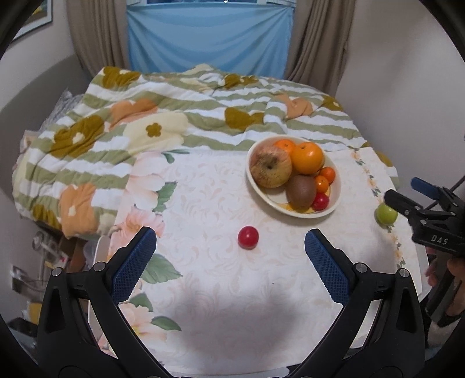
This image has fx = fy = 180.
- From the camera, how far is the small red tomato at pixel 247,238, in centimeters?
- That's 24.3 centimeters.
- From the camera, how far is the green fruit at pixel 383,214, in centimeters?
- That's 26.5 centimeters.
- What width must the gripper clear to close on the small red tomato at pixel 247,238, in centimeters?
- 3.0 centimeters or so.
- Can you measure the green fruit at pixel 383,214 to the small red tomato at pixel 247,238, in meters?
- I'd say 0.293 meters.
